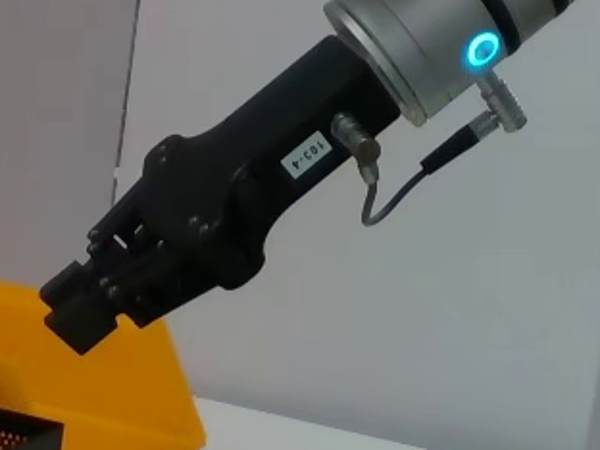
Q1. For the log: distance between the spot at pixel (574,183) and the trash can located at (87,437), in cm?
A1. 41.7 cm

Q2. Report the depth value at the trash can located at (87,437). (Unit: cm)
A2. 63.9 cm

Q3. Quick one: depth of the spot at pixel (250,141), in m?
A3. 0.493 m

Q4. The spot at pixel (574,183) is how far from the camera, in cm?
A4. 86.6 cm

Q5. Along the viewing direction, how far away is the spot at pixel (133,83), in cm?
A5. 94.5 cm

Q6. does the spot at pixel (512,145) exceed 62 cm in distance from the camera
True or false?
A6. True

